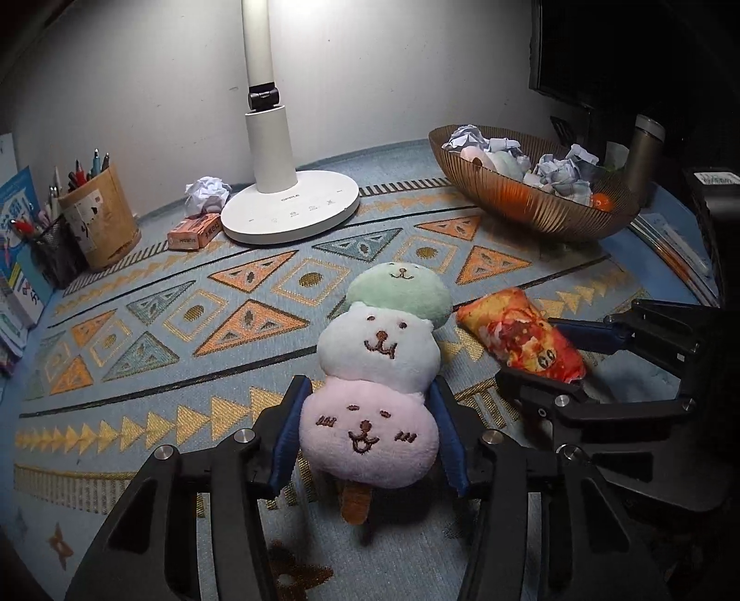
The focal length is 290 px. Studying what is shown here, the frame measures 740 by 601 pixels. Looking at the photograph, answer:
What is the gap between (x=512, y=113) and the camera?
374mm

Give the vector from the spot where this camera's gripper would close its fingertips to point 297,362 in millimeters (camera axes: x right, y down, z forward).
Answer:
(-42, -2, 37)

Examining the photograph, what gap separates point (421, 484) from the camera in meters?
0.117

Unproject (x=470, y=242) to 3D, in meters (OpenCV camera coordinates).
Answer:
(0.096, -0.062, 0.249)

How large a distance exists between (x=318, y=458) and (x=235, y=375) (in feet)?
0.322

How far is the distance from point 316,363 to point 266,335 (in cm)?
4.3

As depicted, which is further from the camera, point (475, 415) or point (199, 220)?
point (199, 220)

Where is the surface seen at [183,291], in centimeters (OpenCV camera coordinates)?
(-16.4, -1.6, 21.6)

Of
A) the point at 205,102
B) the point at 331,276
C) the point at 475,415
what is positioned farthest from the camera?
the point at 205,102

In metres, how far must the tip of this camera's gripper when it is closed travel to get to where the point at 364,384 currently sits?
0.030

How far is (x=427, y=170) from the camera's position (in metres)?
0.371

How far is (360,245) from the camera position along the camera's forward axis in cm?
24.7

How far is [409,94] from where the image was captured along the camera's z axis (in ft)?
1.068

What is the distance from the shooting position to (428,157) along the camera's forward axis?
39.0 cm

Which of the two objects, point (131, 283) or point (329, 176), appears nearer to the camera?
point (131, 283)

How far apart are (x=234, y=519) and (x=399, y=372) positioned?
77 millimetres

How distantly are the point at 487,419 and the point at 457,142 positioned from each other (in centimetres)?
27.4

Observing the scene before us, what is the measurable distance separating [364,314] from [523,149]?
16.43 inches

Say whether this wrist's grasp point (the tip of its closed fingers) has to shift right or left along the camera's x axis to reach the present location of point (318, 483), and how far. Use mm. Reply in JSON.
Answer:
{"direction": "left", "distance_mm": 23}

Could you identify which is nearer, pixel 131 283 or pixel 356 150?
pixel 131 283

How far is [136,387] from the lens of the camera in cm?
15.0

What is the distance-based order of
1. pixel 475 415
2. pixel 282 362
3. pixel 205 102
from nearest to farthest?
1. pixel 475 415
2. pixel 282 362
3. pixel 205 102

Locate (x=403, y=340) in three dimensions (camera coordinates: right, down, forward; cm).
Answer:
(1.5, 1.2, 11.1)

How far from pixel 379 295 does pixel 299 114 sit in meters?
0.323

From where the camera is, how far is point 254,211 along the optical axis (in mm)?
270

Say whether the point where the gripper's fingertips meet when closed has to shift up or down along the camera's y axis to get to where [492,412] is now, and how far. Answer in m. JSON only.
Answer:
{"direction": "down", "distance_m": 0.022}

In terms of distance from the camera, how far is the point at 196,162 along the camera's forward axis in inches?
11.81
